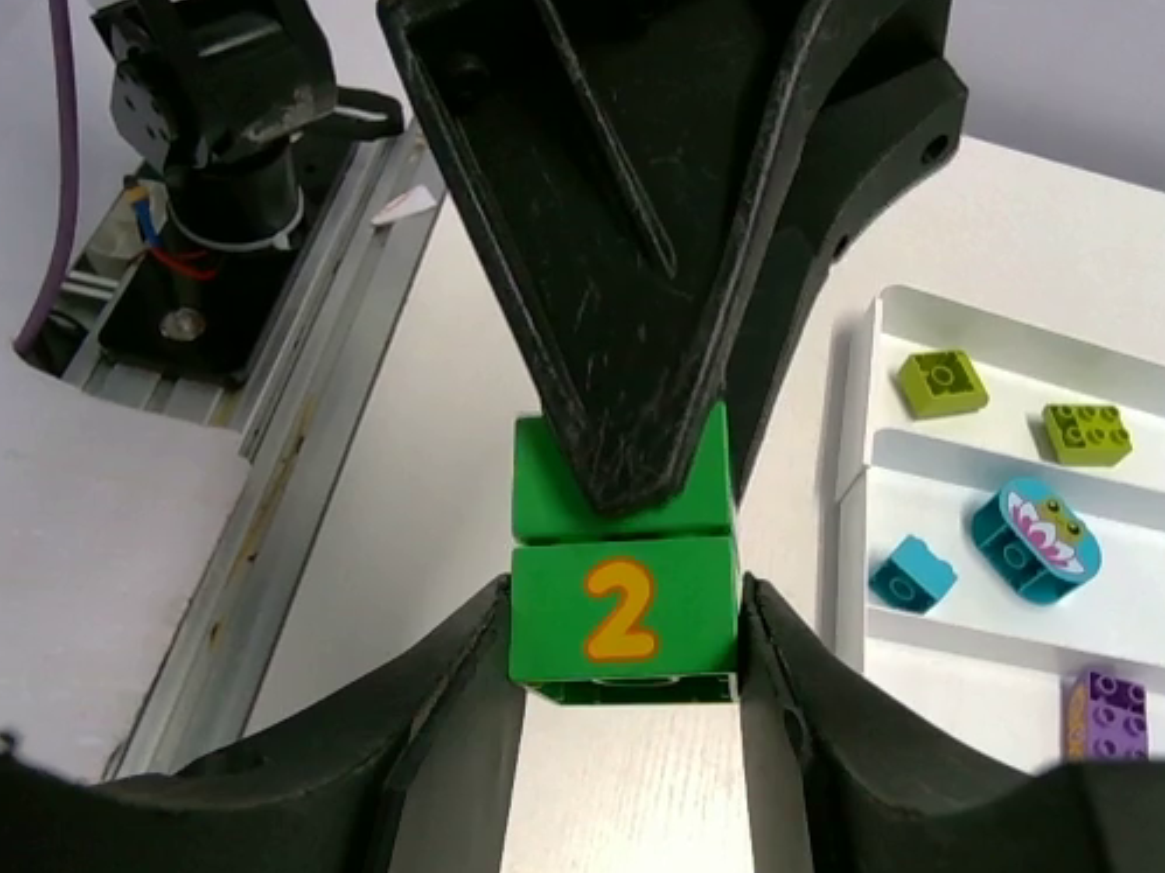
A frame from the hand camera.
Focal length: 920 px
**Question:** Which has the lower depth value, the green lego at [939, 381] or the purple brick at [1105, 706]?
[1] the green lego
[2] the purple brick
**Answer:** [2] the purple brick

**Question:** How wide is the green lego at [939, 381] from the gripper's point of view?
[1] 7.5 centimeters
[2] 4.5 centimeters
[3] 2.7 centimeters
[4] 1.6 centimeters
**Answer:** [2] 4.5 centimeters

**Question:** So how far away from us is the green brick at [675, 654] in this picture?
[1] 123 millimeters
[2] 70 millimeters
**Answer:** [1] 123 millimeters

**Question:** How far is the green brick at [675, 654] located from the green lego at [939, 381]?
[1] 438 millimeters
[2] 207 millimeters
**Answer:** [1] 438 millimeters

